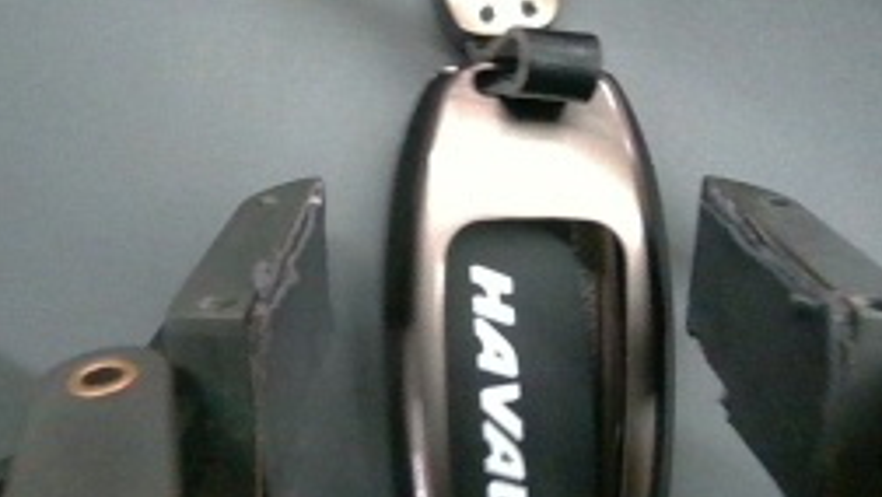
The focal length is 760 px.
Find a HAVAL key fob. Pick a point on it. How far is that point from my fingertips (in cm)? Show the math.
Where the fingertips would meet: at (506, 250), depth ≈ 11.2 cm
HAVAL key fob: at (526, 313), depth ≈ 9.0 cm
Ahead = object depth - fingertip depth = 9.0 - 11.2 = -2.2 cm
Right of the fingertips ≈ 0.1 cm
Down from the fingertips ≈ 0.6 cm
Total distance = √(ahead² + right² + down²) = √((-2.2)² + 0.1² + 0.6²) = 2.3 cm
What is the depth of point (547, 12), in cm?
12.6
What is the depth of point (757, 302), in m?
0.081
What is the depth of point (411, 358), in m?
0.090
